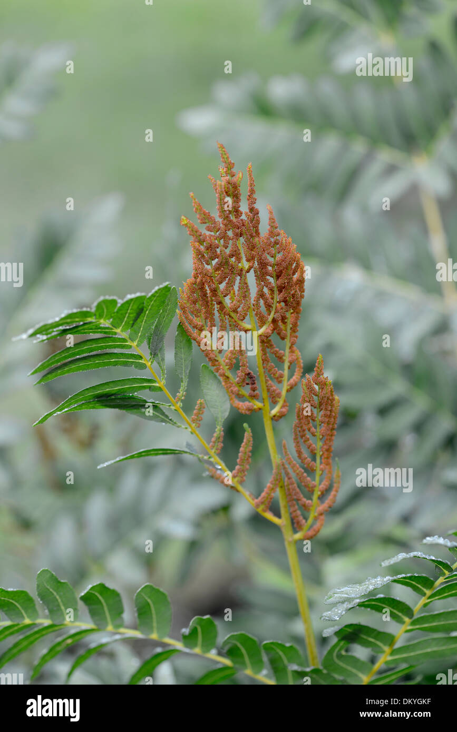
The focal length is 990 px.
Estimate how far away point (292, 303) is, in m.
0.466
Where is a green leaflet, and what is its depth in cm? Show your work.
Pixel: (104, 392)
Edge pixels: (35, 423), (152, 379)
Span in pixels = sqrt((152 - 35)**2 + (423 - 379)**2) = 125 px
Physical span ~ 5.9 cm
Distance = focal length * physical span / span in pixels = 990 * 5.9 / 125 = 46.7 cm
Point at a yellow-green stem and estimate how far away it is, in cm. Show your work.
Pixel: (288, 524)
Edge pixels: (250, 313), (314, 664)
Span in pixels = sqrt((314 - 250)**2 + (664 - 313)**2) = 357 px
Physical span ~ 18.2 cm
Distance = focal length * physical span / span in pixels = 990 * 18.2 / 357 = 50.5 cm
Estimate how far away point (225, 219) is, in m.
0.457
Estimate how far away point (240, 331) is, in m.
0.476
